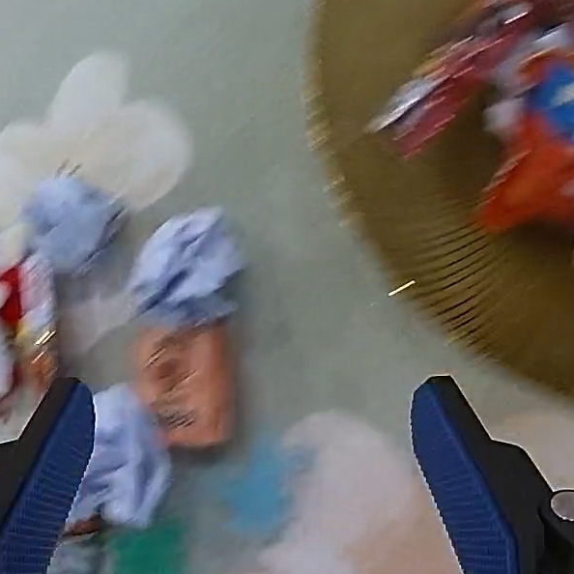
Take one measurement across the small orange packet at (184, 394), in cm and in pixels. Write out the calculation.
Physical span ≈ 5.8 cm
Opposite edges: (184, 327), (184, 450)
Apparent span = 450 - 327 = 123 px
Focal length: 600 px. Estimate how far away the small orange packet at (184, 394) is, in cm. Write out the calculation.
Depth = focal length × physical span / apparent span = 600 × 5.8 / 123 = 28.3 cm
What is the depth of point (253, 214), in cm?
30.2
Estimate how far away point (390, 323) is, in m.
0.256
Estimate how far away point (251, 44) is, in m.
0.337
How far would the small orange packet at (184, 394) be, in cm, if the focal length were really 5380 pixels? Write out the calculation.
Depth = focal length × physical span / apparent span = 5380 × 5.8 / 123 = 253.7 cm
